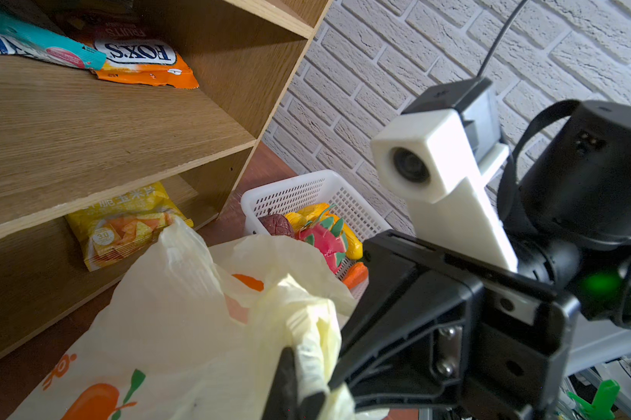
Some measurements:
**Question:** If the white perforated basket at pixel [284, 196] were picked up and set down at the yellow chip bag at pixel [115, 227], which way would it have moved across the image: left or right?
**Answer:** left

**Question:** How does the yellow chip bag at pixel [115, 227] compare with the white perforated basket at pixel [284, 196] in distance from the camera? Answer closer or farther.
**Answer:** closer

